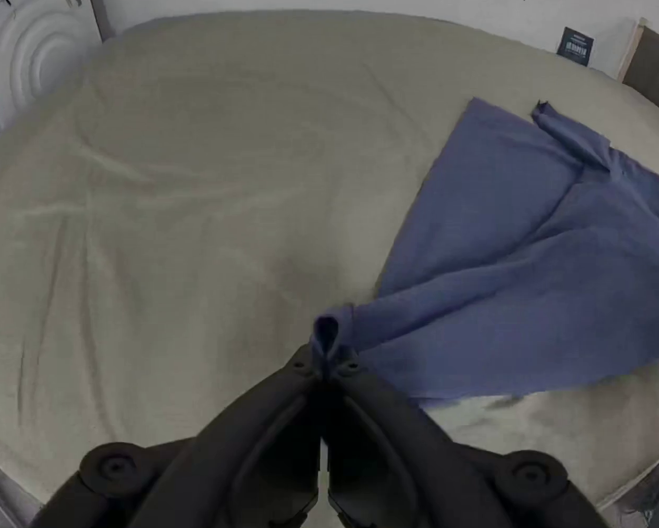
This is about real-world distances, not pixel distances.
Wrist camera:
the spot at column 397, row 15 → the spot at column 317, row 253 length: 927 mm
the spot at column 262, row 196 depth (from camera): 250 mm
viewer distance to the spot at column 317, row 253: 224 mm
